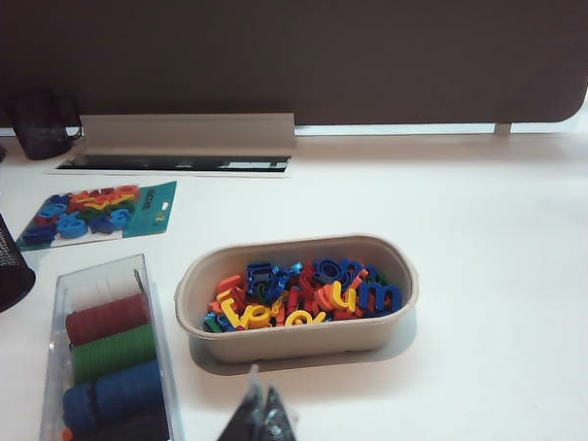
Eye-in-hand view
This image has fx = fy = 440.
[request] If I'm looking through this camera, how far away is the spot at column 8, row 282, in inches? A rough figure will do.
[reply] Somewhere near 17 inches.
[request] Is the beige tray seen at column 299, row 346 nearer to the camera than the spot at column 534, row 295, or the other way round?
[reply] Pretty sure it's the beige tray seen at column 299, row 346.
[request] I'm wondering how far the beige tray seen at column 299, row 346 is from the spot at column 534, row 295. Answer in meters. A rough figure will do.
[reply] Close to 0.22 meters.
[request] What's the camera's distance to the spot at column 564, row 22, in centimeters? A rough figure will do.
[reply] Looks like 58 centimeters.
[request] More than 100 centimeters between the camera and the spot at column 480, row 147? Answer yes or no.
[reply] no
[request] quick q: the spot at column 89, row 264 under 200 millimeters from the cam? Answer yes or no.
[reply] no
